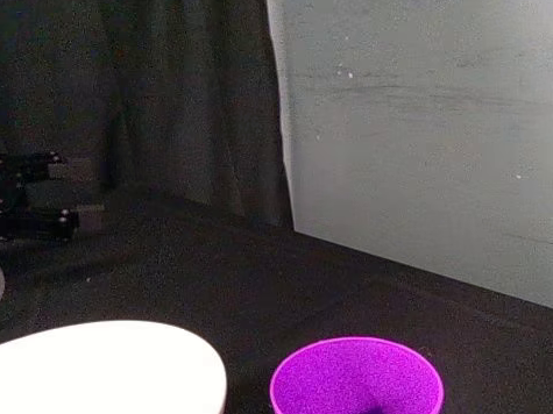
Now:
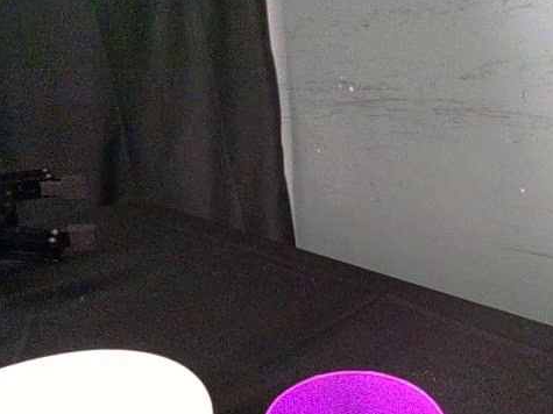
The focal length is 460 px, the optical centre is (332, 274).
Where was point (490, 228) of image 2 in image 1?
[487, 214]
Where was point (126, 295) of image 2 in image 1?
[132, 276]
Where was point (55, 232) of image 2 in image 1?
[65, 212]
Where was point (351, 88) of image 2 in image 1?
[350, 75]
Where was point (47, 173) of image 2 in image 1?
[54, 156]
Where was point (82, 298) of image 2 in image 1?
[88, 278]
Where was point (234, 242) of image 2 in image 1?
[236, 226]
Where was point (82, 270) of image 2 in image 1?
[87, 252]
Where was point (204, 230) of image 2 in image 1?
[206, 215]
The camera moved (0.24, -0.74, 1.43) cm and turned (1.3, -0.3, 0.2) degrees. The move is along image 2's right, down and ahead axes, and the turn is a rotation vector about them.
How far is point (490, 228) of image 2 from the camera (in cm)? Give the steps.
Same point in image 1: (487, 214)
Lens distortion: small
Corrected for the turn = (487, 214) rotated by (-1.3, 0.3, -0.2) degrees = (489, 224)
Disparity in y = 224 - 228 = -4 px, too small to triangulate
Depth by eye ~ 70.7 cm
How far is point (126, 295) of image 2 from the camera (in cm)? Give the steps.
Same point in image 1: (132, 276)
Lens distortion: small
Corrected for the turn = (132, 276) rotated by (-1.3, 0.3, -0.2) degrees = (135, 287)
Disparity in x = 135 - 126 = 9 px, too small to triangulate
Depth by eye ~ 46.3 cm
